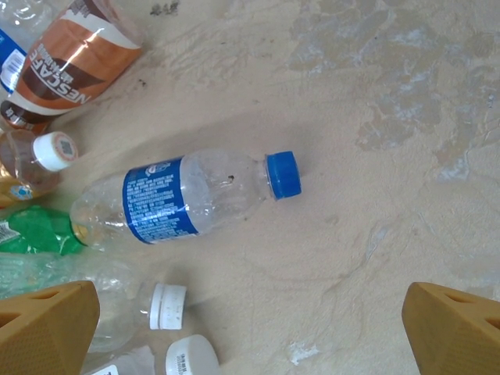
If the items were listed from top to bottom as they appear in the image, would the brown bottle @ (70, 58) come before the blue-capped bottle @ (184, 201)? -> yes
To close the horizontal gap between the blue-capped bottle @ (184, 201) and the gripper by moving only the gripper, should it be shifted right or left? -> left
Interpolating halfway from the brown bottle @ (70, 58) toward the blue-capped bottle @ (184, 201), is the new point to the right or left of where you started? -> right
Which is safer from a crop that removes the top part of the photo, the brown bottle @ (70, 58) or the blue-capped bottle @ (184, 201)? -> the blue-capped bottle
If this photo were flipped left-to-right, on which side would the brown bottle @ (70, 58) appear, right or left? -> right
